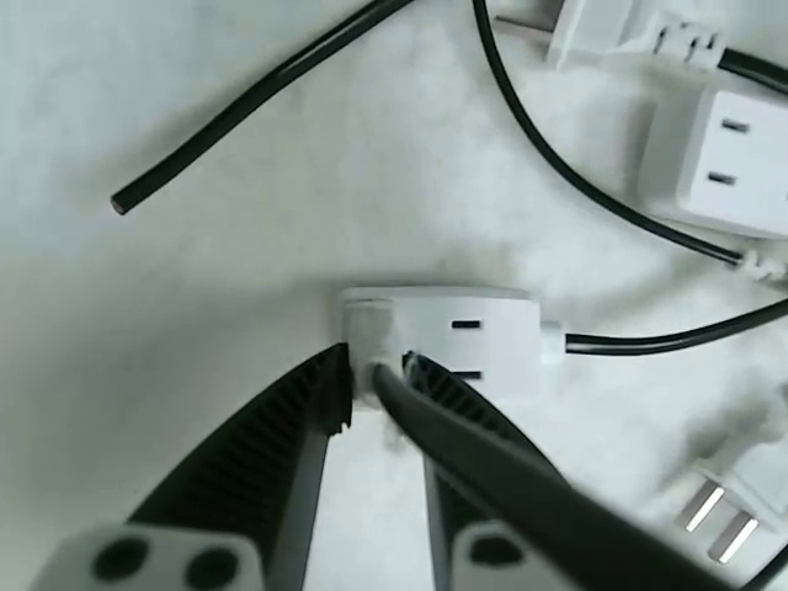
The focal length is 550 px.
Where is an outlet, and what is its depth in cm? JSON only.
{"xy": [712, 172], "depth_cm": 12.4}
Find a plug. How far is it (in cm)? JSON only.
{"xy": [589, 31], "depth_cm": 12.4}
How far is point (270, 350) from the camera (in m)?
0.13
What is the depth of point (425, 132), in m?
0.13
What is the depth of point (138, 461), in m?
0.14
